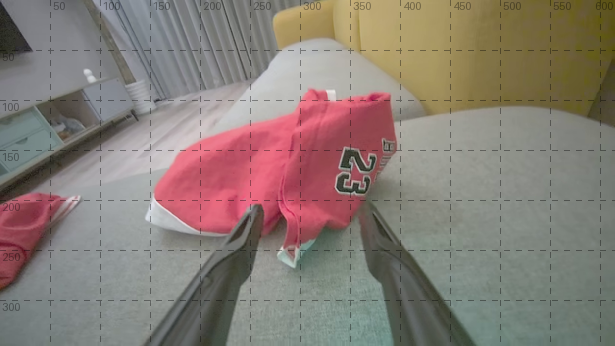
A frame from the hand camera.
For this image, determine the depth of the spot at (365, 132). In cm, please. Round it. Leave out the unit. 18
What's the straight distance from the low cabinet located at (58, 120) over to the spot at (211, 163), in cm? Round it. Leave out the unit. 275
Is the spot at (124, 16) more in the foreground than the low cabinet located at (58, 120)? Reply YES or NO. NO
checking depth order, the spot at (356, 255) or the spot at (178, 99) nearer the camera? spot at (356, 255)
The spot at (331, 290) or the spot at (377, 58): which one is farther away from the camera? spot at (377, 58)
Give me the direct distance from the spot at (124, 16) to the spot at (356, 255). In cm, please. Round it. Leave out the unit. 421
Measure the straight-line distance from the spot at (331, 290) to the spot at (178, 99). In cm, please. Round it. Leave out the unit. 370
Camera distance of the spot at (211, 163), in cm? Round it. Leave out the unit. 21
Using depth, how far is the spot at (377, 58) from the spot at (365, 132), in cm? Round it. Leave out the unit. 100
